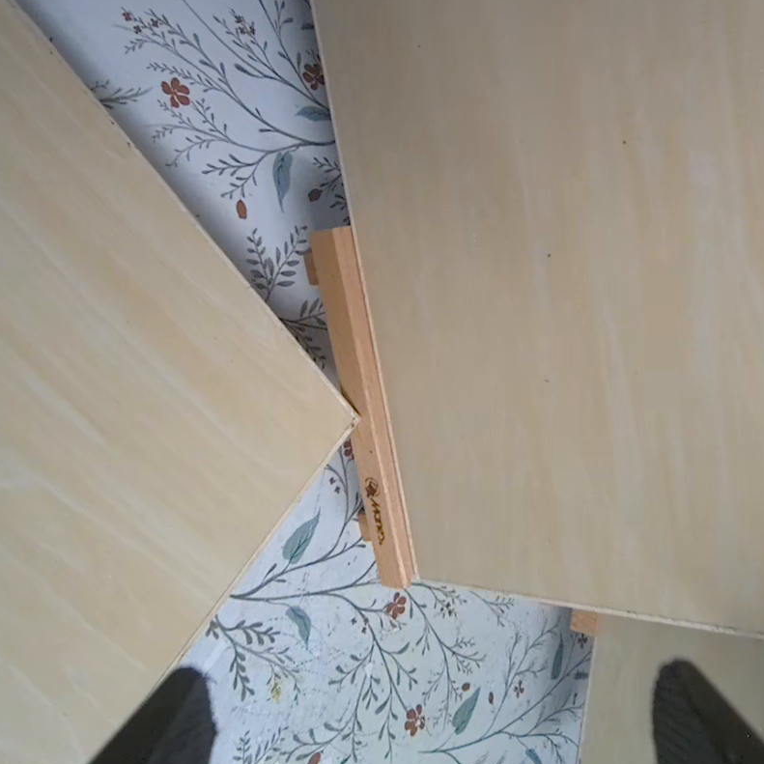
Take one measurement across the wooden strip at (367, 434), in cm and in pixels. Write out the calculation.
True size ≈ 18.7 cm
Edges: (329, 230), (397, 588)
Size in the image = √((397 − 329)² + (588 − 230)²) = 364 px
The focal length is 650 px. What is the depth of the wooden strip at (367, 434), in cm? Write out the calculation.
Distance = focal length × true size / size in the image = 650 × 18.7 / 364 = 33.4 cm
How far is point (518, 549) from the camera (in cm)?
31.7
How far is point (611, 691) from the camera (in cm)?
47.4
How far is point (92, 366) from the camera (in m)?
0.27
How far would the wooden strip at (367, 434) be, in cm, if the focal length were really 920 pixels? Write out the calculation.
Distance = focal length × true size / size in the image = 920 × 18.7 / 364 = 47.3 cm
